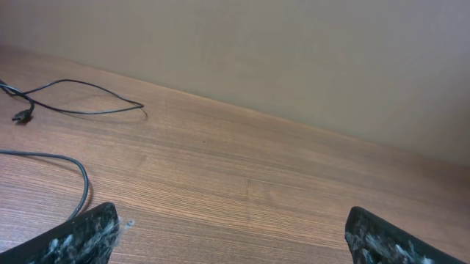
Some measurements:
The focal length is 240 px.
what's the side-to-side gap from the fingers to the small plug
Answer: My estimate is 12.7 inches left.
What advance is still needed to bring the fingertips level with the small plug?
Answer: Around 10.2 inches forward.
